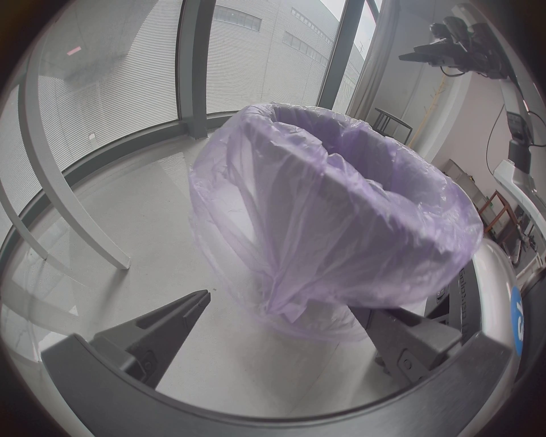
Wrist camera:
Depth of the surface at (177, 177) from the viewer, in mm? About 391 millimetres from the camera.
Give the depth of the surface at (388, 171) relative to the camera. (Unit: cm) Maybe 16 centimetres.
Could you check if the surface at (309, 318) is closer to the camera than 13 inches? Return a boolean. true
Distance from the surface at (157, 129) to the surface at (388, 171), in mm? Somewhere around 804 millimetres.
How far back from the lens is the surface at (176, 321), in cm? The camera is 5 centimetres from the surface at (176, 321).
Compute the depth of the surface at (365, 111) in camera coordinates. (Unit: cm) Depth: 165 centimetres.
